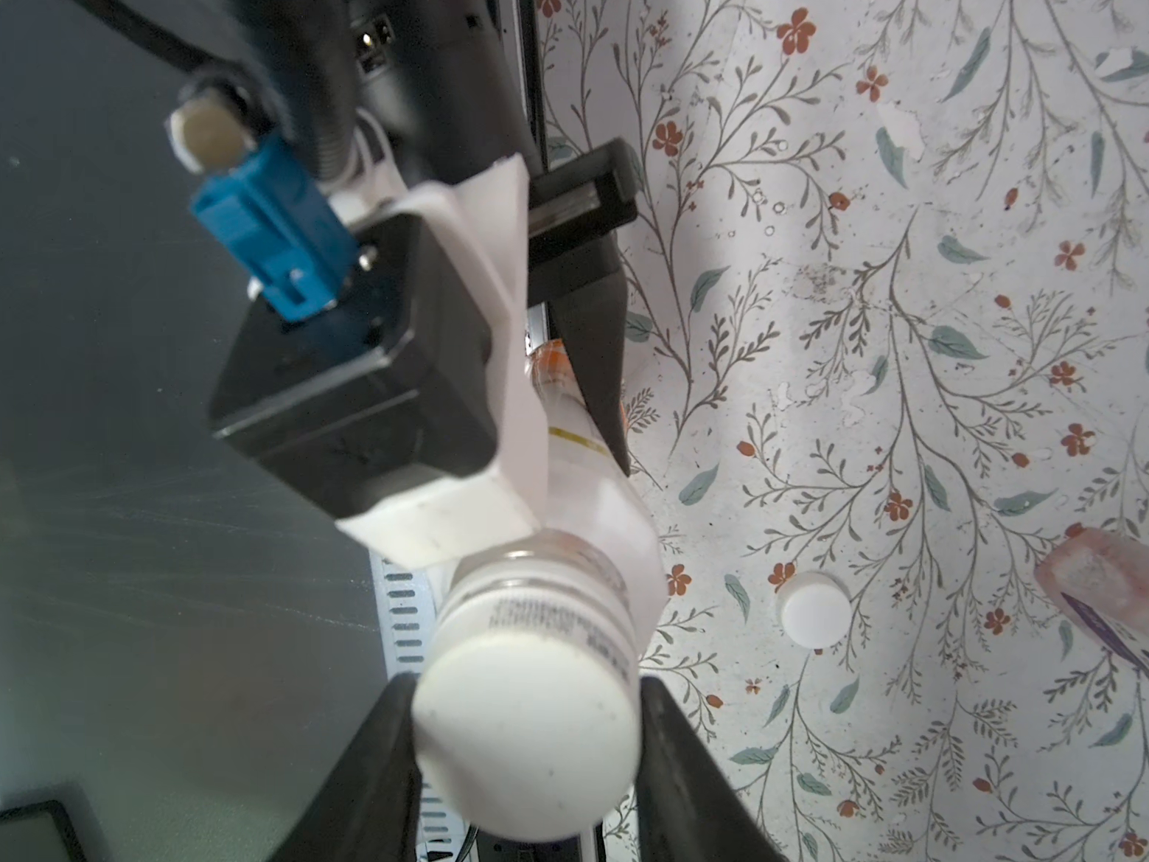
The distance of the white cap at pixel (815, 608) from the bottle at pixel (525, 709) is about 27.7 centimeters.
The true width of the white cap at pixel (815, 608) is 4.2 centimeters.
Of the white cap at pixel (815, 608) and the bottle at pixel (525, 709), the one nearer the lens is the bottle.
